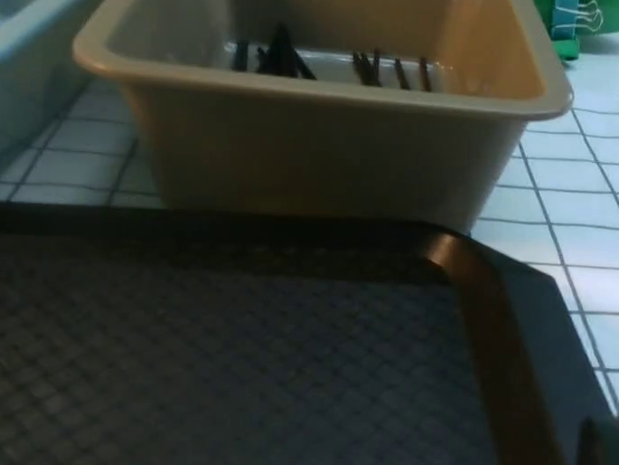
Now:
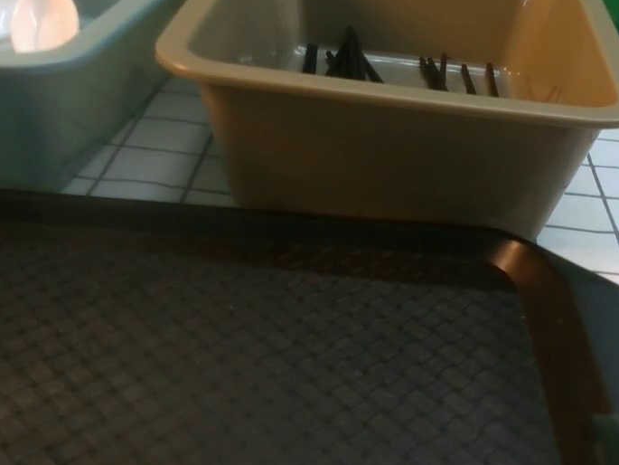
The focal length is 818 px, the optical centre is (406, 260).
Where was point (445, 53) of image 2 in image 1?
[377, 48]
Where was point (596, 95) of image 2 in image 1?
[524, 88]
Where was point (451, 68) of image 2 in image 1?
[384, 63]
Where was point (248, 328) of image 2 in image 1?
[178, 333]
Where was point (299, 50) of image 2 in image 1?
[229, 47]
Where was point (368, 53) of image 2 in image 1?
[300, 49]
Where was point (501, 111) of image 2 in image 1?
[428, 106]
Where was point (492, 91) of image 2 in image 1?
[426, 86]
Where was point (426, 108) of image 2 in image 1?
[354, 103]
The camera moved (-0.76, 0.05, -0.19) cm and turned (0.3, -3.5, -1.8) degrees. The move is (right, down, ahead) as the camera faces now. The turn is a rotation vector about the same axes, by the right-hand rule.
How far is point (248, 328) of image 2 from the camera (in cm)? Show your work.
In image 1: (178, 333)
Lens distortion: small
Corrected for the turn = (178, 333) rotated by (-0.3, 3.5, 1.8) degrees = (229, 330)
Disparity in x = 229 - 248 = -19 px
Pixels from centre = 229 - 406 = -177 px
Depth = (focal length * move right - pixels from centre * move ahead) / disparity = (818 * (-0.76) - (-177) * (-0.19)) / (-19) = (-621.68 - 33.63) / (-19) = -655.31 / (-19) = 34.5 cm
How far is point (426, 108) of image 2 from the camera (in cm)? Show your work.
In image 1: (354, 103)
Lens distortion: small
Corrected for the turn = (354, 103) rotated by (-0.3, 3.5, 1.8) degrees = (409, 107)
Disparity in x = 409 - 426 = -17 px
Pixels from centre = 409 - 406 = 3 px
Depth = (focal length * move right - pixels from centre * move ahead) / disparity = (818 * (-0.76) - 3 * (-0.19)) / (-17) = (-621.68 - (-0.57)) / (-17) = -621.11 / (-17) = 36.5 cm
